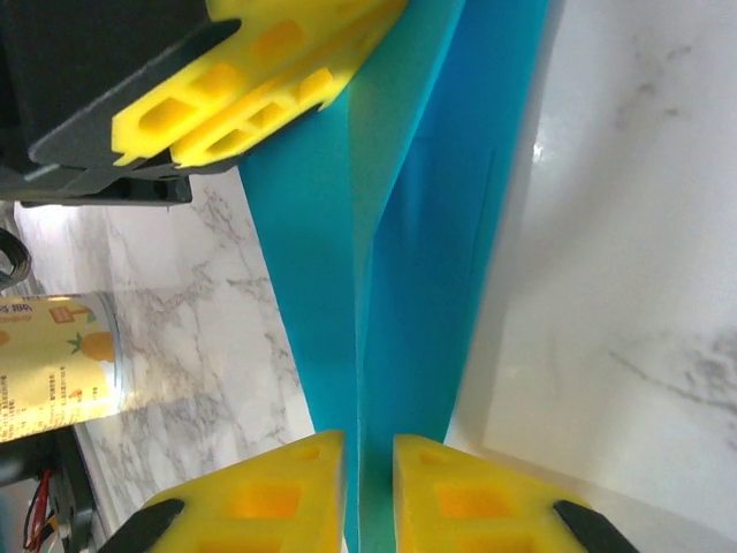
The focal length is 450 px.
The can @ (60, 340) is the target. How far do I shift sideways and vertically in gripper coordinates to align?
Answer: 15.7 cm to the left and 5.0 cm down
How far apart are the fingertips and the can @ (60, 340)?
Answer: 20.5 cm
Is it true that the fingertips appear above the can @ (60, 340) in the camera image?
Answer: no
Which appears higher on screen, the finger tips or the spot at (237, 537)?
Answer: the finger tips
